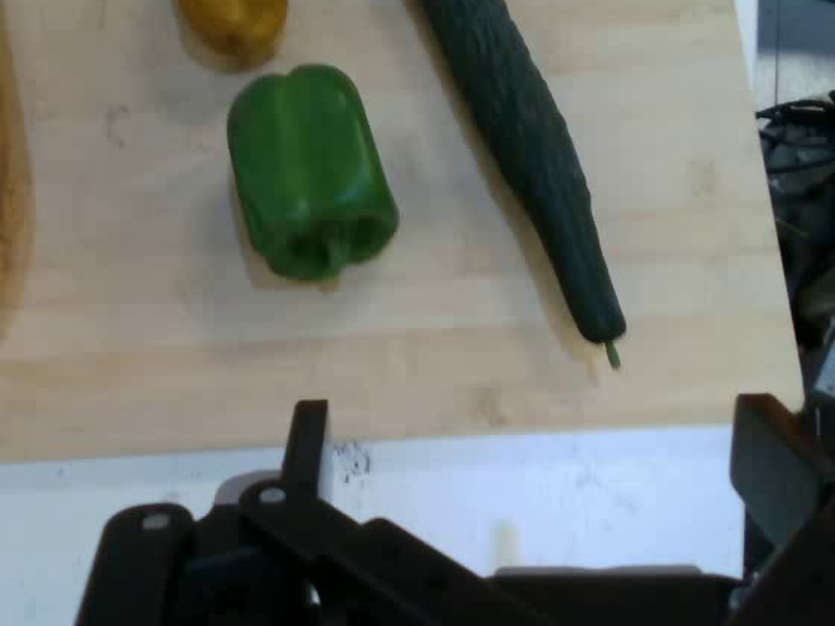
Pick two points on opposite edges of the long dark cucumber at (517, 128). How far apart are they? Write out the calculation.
Real size ≈ 3.5 cm
Edge pixels: (484, 144), (558, 110)
Apparent size = sqrt((558 - 484)^2 + (144 - 110)^2) = 81 px
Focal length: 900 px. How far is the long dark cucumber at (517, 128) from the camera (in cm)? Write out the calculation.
Depth = focal length * real size / apparent size = 900 * 3.5 / 81 = 38.9 cm
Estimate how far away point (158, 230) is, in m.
0.43
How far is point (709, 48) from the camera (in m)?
0.43
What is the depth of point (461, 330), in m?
0.41
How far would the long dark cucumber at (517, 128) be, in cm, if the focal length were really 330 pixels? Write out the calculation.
Depth = focal length * real size / apparent size = 330 * 3.5 / 81 = 14.3 cm
